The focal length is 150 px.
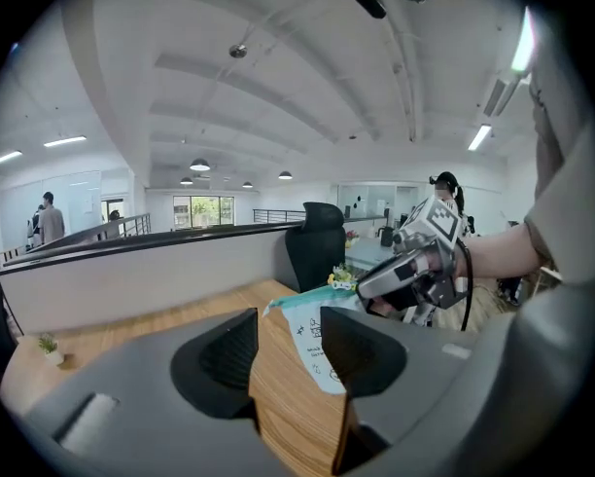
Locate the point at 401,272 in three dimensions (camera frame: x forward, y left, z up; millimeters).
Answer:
(167, -135, -43)

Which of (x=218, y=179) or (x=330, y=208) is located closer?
(x=330, y=208)

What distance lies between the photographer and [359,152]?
4601mm

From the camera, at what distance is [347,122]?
3566 millimetres

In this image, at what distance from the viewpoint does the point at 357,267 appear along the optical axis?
1127 millimetres

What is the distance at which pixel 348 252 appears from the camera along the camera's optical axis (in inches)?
50.14

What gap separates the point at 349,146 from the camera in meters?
4.719

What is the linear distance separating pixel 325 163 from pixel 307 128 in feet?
5.393

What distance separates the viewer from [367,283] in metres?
0.176

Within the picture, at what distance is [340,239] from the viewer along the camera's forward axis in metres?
1.025

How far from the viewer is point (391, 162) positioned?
4069mm

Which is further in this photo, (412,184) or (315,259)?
(412,184)

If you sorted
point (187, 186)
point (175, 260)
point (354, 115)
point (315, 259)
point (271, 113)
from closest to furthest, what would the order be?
point (175, 260)
point (315, 259)
point (354, 115)
point (271, 113)
point (187, 186)

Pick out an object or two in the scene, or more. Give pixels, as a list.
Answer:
- pouch (314,338)

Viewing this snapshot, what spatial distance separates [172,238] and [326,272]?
831mm

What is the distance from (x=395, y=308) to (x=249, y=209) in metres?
6.735

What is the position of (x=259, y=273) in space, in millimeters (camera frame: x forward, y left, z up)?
(744, 202, -183)

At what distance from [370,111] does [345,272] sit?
4203 millimetres
